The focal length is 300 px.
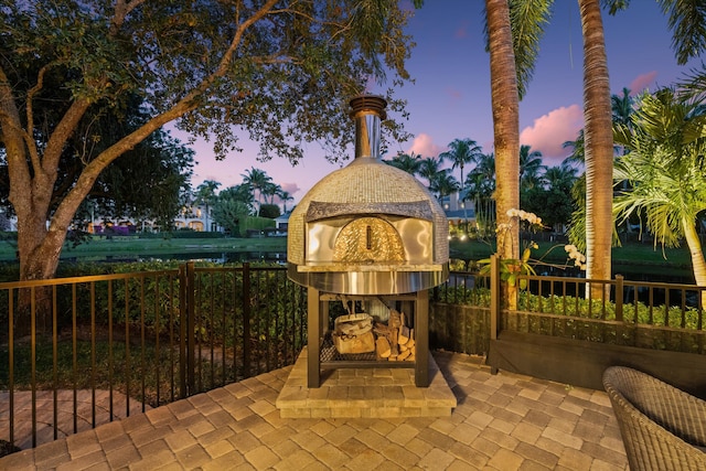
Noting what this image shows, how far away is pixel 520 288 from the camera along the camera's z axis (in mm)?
3855

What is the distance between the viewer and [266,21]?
600cm

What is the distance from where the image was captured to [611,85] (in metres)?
5.05

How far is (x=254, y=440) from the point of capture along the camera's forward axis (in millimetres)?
2275

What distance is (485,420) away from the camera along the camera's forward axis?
8.30 feet

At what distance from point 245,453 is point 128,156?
7.03m

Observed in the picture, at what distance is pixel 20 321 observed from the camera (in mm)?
5414

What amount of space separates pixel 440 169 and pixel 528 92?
3475 centimetres

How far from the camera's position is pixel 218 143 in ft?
21.0

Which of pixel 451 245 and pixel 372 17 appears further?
pixel 451 245

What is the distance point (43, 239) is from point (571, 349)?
785 cm

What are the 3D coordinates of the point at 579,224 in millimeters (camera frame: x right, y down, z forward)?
(5216, -254, 6809)

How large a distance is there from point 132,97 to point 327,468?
8056 millimetres

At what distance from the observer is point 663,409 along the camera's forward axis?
1.54 meters

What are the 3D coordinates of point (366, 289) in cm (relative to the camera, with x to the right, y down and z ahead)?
(12, 46, 253)

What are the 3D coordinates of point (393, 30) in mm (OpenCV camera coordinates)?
(696, -3549, 5117)

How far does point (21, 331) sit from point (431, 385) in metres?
7.29

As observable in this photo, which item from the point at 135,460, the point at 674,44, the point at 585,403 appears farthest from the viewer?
the point at 674,44

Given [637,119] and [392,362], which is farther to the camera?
[637,119]

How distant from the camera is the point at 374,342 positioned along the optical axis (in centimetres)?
320

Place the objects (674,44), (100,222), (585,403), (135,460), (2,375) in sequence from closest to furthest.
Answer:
(135,460), (585,403), (2,375), (674,44), (100,222)

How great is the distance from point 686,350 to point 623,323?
64 cm

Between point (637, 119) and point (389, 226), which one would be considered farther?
point (637, 119)
